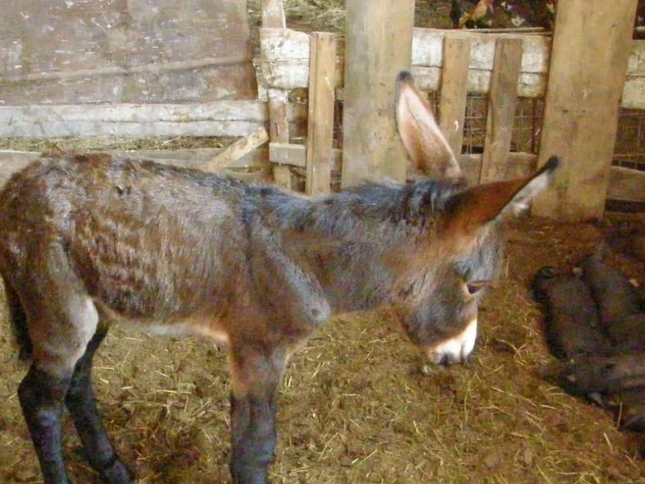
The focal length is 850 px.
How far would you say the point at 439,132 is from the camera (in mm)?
3193

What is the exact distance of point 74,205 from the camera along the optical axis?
2.90 metres

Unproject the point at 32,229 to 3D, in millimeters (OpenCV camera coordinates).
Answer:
(-1007, -45, 2904)

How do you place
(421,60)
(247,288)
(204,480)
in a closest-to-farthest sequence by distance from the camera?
1. (247,288)
2. (204,480)
3. (421,60)

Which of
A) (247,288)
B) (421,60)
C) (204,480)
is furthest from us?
(421,60)

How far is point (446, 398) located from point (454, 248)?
1516mm

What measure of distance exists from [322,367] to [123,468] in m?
1.28

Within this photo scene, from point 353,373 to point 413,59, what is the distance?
208 cm

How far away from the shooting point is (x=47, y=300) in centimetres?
294

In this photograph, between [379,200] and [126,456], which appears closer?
[379,200]

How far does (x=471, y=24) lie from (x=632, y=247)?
284cm

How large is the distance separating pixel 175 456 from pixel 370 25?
2800 millimetres

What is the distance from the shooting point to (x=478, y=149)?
253 inches

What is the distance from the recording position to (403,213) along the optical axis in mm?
2994

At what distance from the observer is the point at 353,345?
4662 millimetres

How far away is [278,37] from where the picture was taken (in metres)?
5.34

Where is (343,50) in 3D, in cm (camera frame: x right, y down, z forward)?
(12, -119, 537)

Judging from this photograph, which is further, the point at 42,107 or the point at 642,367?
the point at 42,107

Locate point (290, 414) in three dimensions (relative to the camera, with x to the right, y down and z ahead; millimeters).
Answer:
(-157, 840, 4123)

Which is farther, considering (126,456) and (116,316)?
(126,456)

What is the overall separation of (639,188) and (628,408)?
6.24 ft

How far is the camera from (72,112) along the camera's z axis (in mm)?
5709

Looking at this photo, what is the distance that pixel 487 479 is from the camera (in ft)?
12.4
